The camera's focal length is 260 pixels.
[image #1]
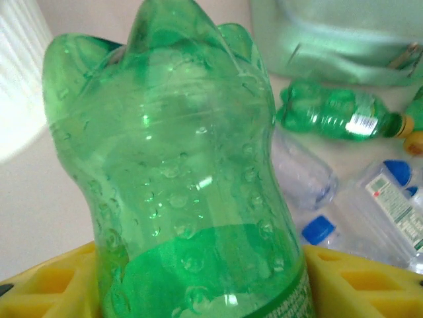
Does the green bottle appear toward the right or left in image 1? right
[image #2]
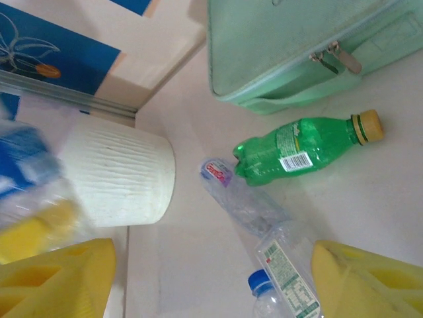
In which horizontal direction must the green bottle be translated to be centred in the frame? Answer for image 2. left
